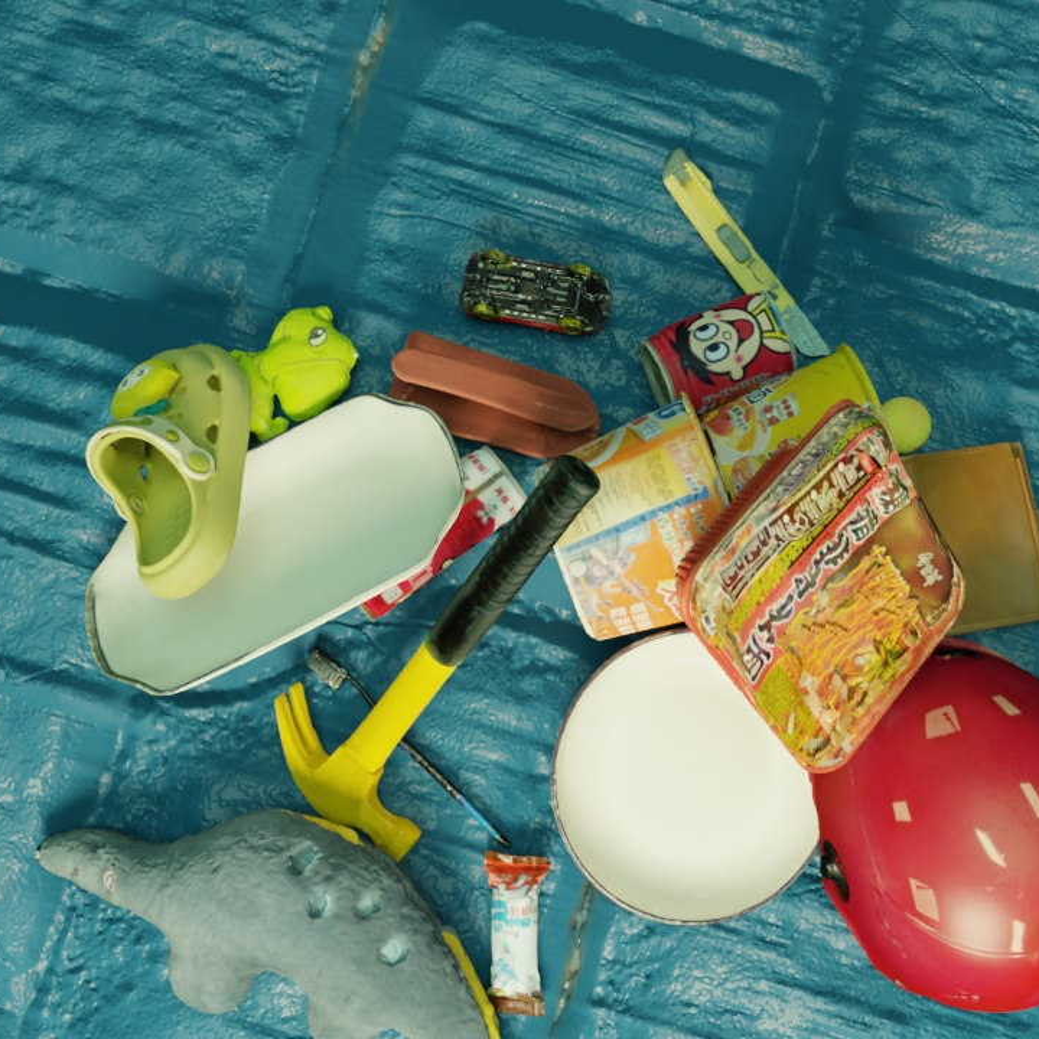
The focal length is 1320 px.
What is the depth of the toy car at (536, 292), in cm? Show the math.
Opposite edges: (463, 280), (611, 306)
Physical size across the view ≈ 10.6 cm
Apparent size = √((611 - 463)² + (306 - 280)²) = 150 px
Distance = focal length · physical size / apparent size = 1320 · 10.6 / 150 = 93.3 cm
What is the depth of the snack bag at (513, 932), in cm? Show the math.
Opposite edges: (517, 855), (510, 1014)
Physical size across the view ≈ 10.5 cm
Apparent size = √((517 - 510)² + (1014 - 855)²) = 159 px
Distance = focal length · physical size / apparent size = 1320 · 10.5 / 159 = 87.2 cm
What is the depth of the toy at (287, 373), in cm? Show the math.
Opposite edges: (250, 425), (358, 354)
Physical size across the view ≈ 9.0 cm
Apparent size = √((358 - 250)² + (425 - 354)²) = 129 px
Distance = focal length · physical size / apparent size = 1320 · 9.0 / 129 = 92.1 cm
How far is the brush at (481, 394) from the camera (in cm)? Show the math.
Opposite edges: (391, 367), (598, 433)
Physical size across the view ≈ 14.9 cm
Apparent size = √((598 - 391)² + (433 - 367)²) = 217 px
Distance = focal length · physical size / apparent size = 1320 · 14.9 / 217 = 90.6 cm
